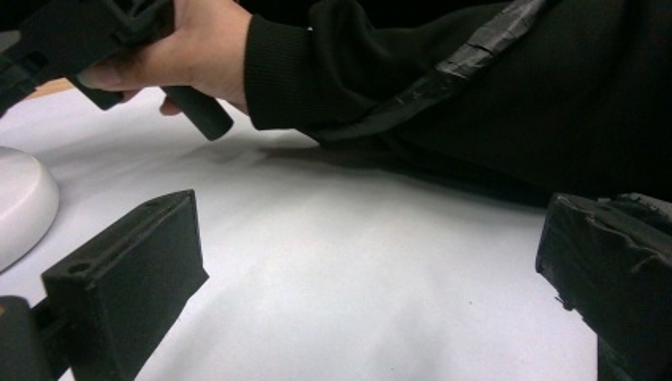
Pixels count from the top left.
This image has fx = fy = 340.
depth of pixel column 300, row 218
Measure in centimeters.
23.0 cm.
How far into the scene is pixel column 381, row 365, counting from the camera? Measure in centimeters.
15.4 cm.
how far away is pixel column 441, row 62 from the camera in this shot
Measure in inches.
7.7 in.
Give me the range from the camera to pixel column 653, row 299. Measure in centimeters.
6.1 cm.
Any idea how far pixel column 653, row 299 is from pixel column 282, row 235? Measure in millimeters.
180 mm.
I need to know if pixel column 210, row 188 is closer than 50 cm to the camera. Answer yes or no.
Yes.
